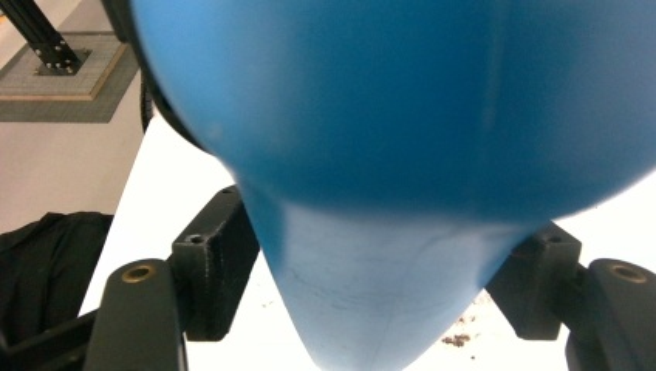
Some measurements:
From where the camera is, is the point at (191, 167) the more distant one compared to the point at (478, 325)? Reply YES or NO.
YES.
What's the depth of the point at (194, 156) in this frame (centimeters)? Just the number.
28.9
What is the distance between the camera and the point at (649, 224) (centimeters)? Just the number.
24.3
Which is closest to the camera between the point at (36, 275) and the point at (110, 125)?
point at (36, 275)
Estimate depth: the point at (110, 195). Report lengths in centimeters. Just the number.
104.9
